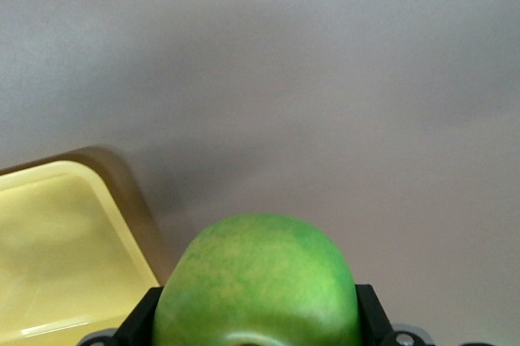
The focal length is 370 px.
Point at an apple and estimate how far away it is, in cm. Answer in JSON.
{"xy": [257, 310], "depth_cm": 11.2}
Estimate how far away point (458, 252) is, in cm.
46.4
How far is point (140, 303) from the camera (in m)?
0.136
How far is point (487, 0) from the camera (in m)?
0.335
